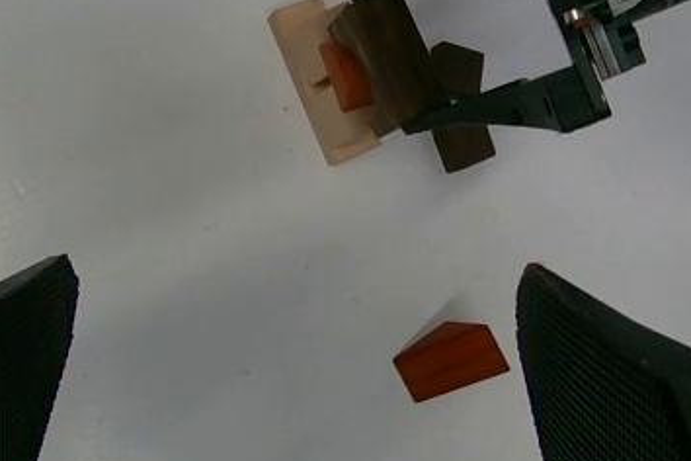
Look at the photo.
Working rightmost-first in the camera view, which should be grasped before the other, the wedge or the tan base block @ (321, 98)?
=> the wedge
If the tan base block @ (321, 98) tows the wedge behind it, which way is the pair heading in the image, right or left?
=> left
If rows were numbered upward starting from the bottom edge, which of the tan base block @ (321, 98) or the wedge would be in a higher-numbered row?
=> the tan base block
If this photo were flipped upside down, would the wedge appear below the tan base block @ (321, 98)?
=> no
